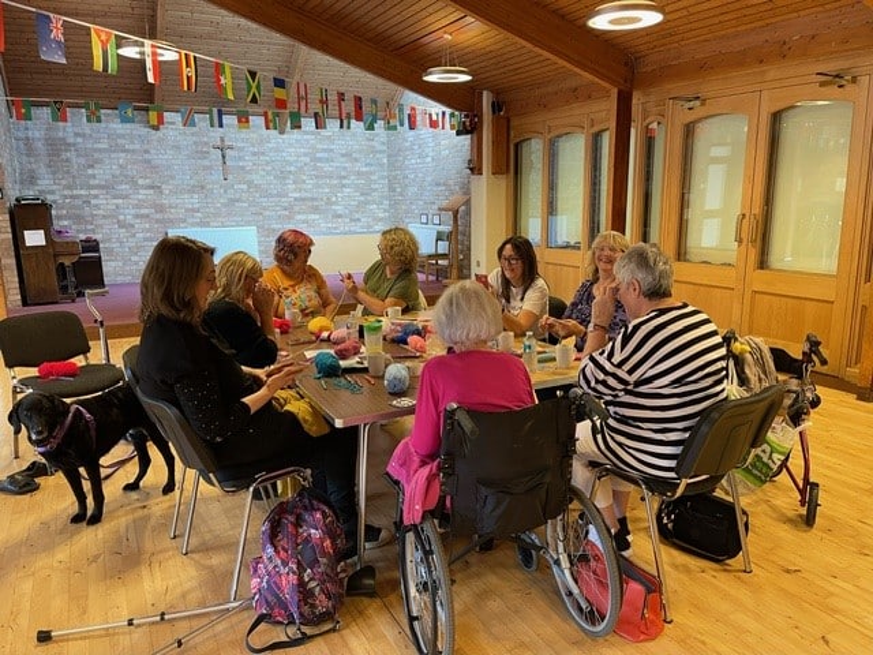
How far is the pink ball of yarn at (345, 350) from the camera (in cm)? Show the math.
Opposite edges: (335, 354), (360, 342)
Physical size across the line of sight ~ 11.4 cm
Size in the image = sqrt((360 - 335)**2 + (354 - 342)**2) = 28 px
Focal length ~ 640 px
Depth = focal length * physical size / size in the image = 640 * 11.4 / 28 = 260.6 cm
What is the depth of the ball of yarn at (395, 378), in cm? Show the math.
Opposite edges: (397, 362), (397, 394)
Physical size across the line of sight ~ 10.8 cm
Size in the image = 394 - 362 = 32 px
Depth = focal length * physical size / size in the image = 640 * 10.8 / 32 = 216.0 cm
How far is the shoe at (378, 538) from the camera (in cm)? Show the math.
Opposite edges: (364, 537), (393, 537)
Physical size across the line of sight ~ 11.0 cm
Size in the image = 393 - 364 = 29 px
Depth = focal length * physical size / size in the image = 640 * 11.0 / 29 = 242.8 cm
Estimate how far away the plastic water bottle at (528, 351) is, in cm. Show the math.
Opposite edges: (528, 331), (530, 372)
Physical size across the line of sight ~ 15.9 cm
Size in the image = sqrt((530 - 528)**2 + (372 - 331)**2) = 41 px
Depth = focal length * physical size / size in the image = 640 * 15.9 / 41 = 248.2 cm
